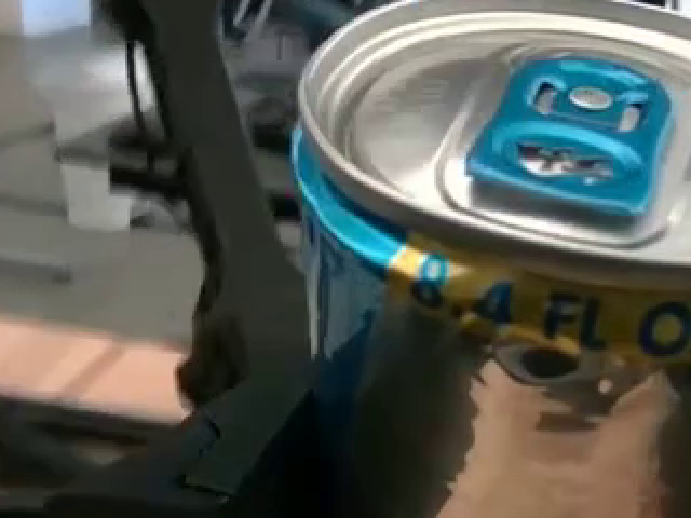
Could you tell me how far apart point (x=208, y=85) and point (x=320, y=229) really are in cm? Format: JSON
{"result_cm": 39.4}
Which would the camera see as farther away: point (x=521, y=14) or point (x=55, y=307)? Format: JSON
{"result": "point (x=55, y=307)"}
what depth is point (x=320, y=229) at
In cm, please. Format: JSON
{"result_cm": 6.7}
